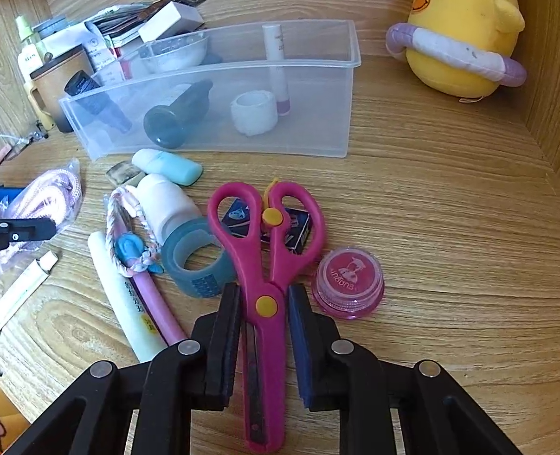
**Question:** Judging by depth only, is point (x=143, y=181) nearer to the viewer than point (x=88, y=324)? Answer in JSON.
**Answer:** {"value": false}

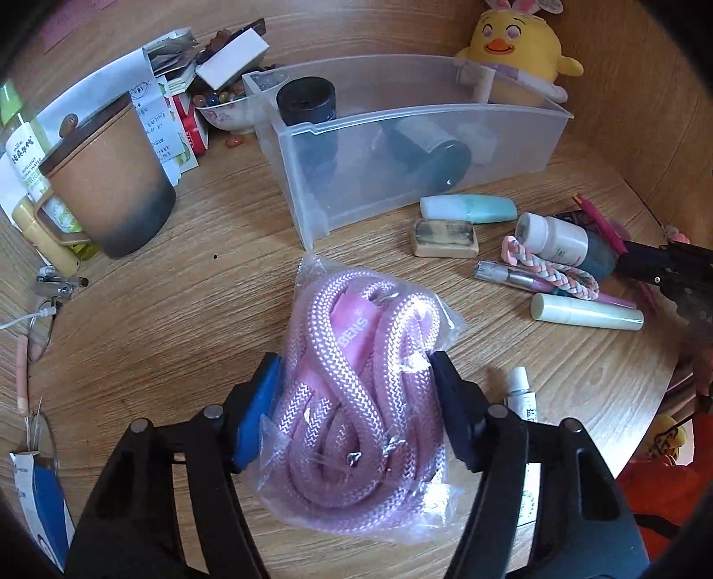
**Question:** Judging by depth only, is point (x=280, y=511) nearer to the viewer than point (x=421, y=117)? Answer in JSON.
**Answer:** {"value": true}

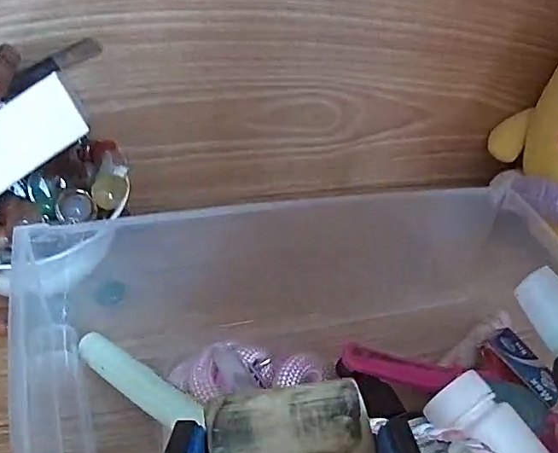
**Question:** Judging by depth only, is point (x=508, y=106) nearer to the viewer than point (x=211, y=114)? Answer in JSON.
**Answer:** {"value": false}

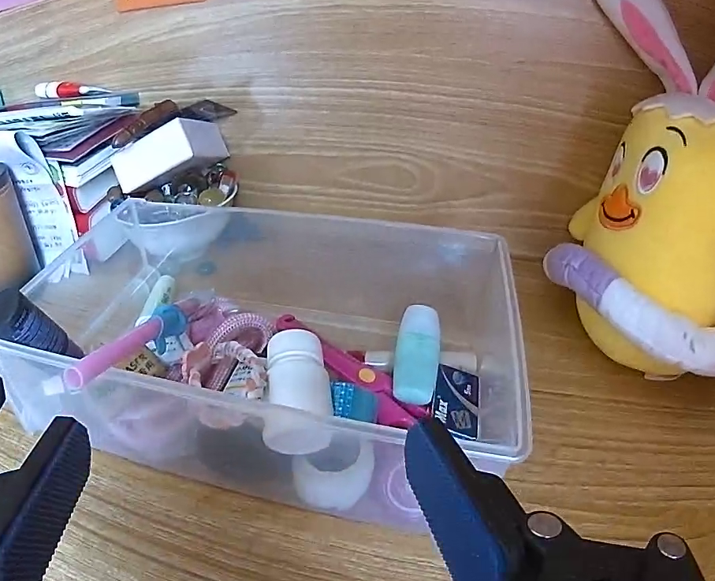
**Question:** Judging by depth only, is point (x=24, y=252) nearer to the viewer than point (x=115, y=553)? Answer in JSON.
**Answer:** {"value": false}

